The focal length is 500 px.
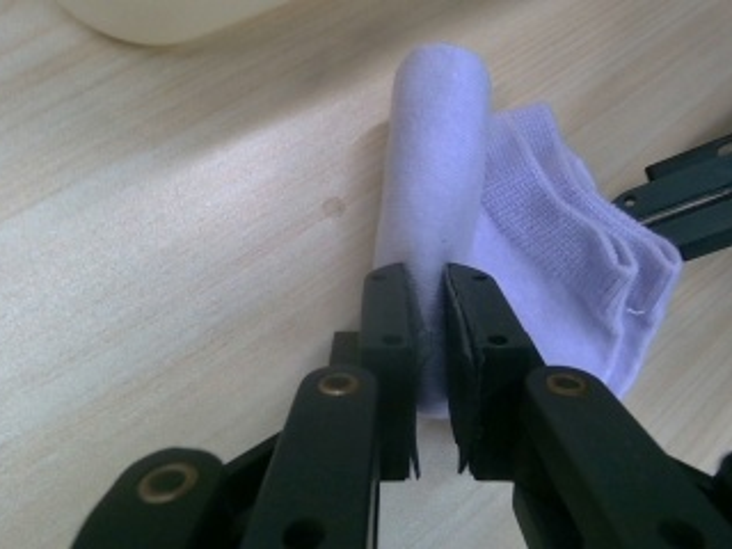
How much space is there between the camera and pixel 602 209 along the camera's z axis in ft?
0.434

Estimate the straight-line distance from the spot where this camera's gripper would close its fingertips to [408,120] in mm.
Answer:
41

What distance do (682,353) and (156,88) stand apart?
19.2 centimetres

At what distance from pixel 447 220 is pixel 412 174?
0.011m

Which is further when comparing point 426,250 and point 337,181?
point 337,181

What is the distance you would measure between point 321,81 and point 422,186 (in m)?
0.067

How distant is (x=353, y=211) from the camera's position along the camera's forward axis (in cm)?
14.4

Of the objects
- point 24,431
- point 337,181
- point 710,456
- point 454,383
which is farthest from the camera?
point 710,456

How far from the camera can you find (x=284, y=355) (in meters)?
0.133

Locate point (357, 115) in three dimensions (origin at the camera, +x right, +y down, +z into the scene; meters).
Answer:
(-0.002, -0.047, 0.147)

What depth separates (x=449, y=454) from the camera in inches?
5.68

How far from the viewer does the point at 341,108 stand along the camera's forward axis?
14.6 cm

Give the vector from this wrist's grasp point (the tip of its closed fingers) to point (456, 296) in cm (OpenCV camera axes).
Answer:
(0.4, -0.4, -2.6)

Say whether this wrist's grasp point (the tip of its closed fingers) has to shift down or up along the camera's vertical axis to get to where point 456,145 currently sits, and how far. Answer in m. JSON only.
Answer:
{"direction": "up", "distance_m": 0.033}

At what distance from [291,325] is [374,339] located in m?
0.064

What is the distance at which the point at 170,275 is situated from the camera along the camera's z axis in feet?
0.416

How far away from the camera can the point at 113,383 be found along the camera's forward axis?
0.395ft

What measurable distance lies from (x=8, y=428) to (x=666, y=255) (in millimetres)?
164

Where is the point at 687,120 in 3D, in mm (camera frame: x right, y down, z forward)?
(126, -60, 190)

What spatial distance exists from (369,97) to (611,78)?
97 millimetres

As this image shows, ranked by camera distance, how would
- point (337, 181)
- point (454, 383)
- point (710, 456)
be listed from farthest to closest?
point (710, 456) > point (337, 181) > point (454, 383)

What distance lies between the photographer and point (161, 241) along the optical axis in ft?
0.417

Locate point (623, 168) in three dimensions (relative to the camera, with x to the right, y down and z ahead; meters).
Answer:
(0.093, -0.039, 0.177)

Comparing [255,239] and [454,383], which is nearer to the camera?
[454,383]

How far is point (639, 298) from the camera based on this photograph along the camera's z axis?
0.125 meters

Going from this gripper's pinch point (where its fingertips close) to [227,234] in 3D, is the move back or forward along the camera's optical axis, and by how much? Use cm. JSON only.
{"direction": "forward", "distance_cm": 1.9}

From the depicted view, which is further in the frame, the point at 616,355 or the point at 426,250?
the point at 616,355
